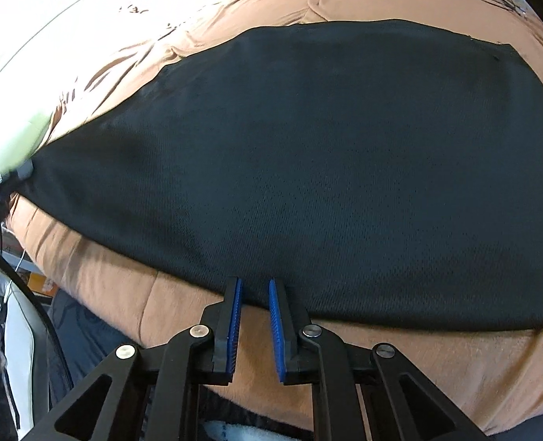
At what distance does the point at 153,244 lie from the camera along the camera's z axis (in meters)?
0.154

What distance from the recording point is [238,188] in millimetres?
152

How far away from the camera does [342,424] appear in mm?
43

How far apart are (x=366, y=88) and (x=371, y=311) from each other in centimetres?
15.1

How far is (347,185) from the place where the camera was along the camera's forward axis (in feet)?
0.447

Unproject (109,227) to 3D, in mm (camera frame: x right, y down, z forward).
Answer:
(-127, 5, 166)

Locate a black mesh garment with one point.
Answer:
(317, 162)

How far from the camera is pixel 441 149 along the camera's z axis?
4.92 inches

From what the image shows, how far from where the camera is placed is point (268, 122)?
0.166 meters

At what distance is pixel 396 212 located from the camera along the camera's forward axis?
12.3cm

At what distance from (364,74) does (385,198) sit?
0.357 feet

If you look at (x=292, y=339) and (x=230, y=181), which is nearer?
(x=292, y=339)

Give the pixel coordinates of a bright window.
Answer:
(21, 56)

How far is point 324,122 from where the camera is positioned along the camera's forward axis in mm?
155

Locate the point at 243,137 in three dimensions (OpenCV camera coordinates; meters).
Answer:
(-0.019, -0.058, 0.167)

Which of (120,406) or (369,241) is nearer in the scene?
(120,406)

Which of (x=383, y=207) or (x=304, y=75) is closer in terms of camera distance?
(x=383, y=207)

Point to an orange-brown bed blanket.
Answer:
(455,367)

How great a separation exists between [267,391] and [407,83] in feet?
0.731

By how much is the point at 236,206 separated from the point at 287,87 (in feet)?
0.344
